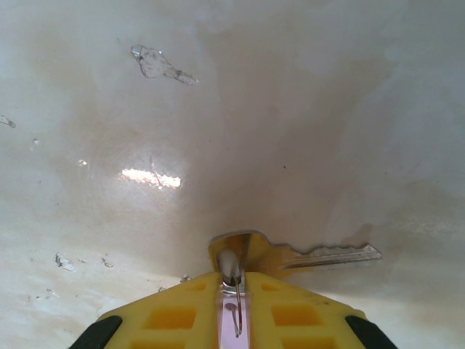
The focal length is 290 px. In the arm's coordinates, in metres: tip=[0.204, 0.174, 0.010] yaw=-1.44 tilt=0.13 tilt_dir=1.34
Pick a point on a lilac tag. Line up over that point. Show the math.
Lilac tag: at (234, 320)
Spot straight below the gripper: (234, 283)
Error right in the picture ~ 0.000 m
Error up in the picture ~ -0.017 m
Picture right, in the arm's axes = (cos(yaw), sin(yaw)) = (cos(-1.44), sin(-1.44)) = (0.130, -0.991)
Picture up, in the arm's axes = (-sin(yaw), cos(yaw)) = (0.991, 0.130)
Move = error right * picture right + error up * picture up = 0.000 * (0.130, -0.991) + (-0.017) * (0.991, 0.130) = (-0.017, -0.002) m
Target = tip + move = (0.204, 0.174) + (-0.017, -0.002) = (0.187, 0.172) m
Length of the move = sqrt((-0.017)**2 + (-0.002)**2) = 0.017 m
Lined up before moving (within 0.02 m)? 0.017 < 0.02, so yes
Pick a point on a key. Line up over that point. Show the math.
Key: at (320, 255)
Spot straight below the gripper: (234, 283)
Error right in the picture ~ 0.027 m
Error up in the picture ~ 0.012 m
Picture right, in the arm's axes = (cos(yaw), sin(yaw)) = (cos(-1.44), sin(-1.44)) = (0.130, -0.991)
Picture up, in the arm's axes = (-sin(yaw), cos(yaw)) = (0.991, 0.130)
Move = error right * picture right + error up * picture up = 0.027 * (0.130, -0.991) + 0.012 * (0.991, 0.130) = (0.015, -0.025) m
Target = tip + move = (0.204, 0.174) + (0.015, -0.025) = (0.219, 0.149) m
Length of the move = sqrt(0.015**2 + (-0.025)**2) = 0.029 m
Lined up before moving (within 0.02 m)? 0.029 >= 0.02, so no
